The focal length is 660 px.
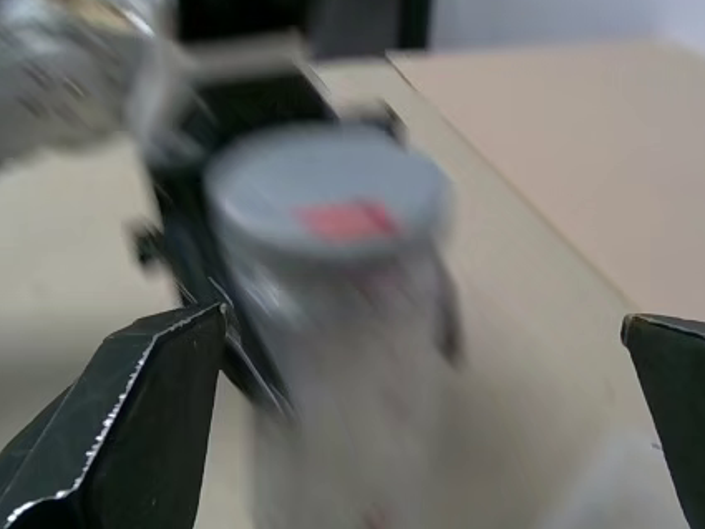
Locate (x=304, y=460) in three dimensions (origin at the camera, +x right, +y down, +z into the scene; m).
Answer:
(-0.011, 0.045, 0.150)

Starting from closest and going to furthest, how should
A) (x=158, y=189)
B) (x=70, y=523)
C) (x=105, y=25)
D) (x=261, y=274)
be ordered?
(x=70, y=523) < (x=261, y=274) < (x=158, y=189) < (x=105, y=25)

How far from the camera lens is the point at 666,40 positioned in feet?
2.622

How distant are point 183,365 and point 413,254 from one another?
5.2cm

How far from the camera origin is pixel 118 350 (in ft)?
0.249

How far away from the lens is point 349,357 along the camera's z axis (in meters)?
0.131

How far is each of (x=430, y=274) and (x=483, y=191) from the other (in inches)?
15.09

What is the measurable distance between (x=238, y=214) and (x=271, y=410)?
0.148ft

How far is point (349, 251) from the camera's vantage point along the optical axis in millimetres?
116

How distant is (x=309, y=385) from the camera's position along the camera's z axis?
0.135m

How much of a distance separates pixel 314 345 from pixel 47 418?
0.066 m

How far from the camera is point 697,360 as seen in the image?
8.3 centimetres

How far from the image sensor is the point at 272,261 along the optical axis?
4.74 inches

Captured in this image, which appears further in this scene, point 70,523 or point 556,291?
point 556,291

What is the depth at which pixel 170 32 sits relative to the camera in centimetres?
16.7

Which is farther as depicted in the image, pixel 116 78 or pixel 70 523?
pixel 116 78

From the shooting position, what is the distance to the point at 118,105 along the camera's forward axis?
0.253 metres

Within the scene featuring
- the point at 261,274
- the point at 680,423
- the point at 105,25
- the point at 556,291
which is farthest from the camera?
the point at 556,291

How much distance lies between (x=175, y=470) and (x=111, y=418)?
0.016m

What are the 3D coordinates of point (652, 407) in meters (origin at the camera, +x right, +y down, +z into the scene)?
(0.045, 0.021, 0.095)

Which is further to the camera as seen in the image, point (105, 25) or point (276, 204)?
point (105, 25)

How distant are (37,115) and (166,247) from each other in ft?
0.359

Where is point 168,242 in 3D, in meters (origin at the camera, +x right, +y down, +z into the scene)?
(-0.047, -0.006, 0.171)
